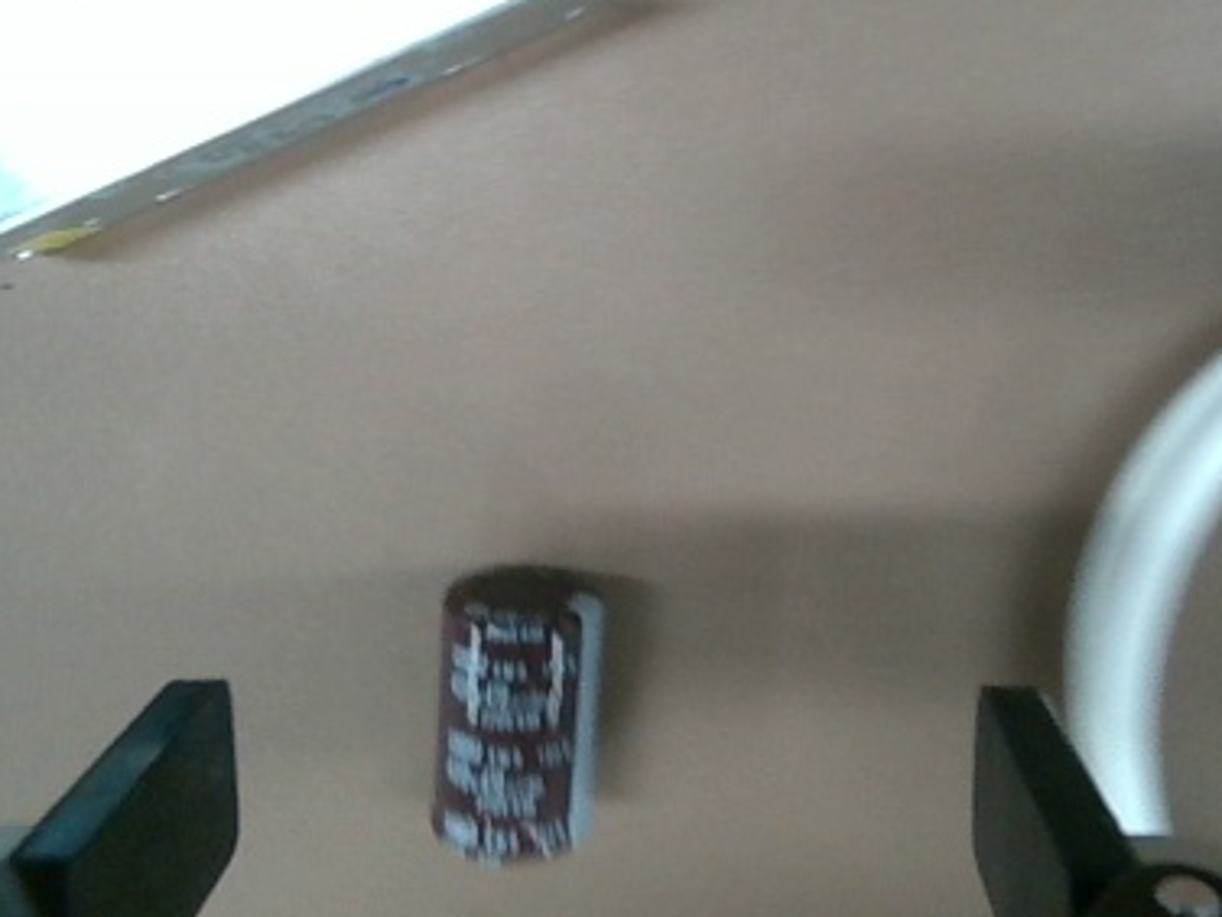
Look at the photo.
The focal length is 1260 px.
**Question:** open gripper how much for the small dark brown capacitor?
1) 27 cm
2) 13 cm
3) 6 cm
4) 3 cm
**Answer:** 4

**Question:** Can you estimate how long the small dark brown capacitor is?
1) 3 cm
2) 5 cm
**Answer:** 2

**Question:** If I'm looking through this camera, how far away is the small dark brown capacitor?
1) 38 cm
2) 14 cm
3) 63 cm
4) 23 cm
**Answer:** 4

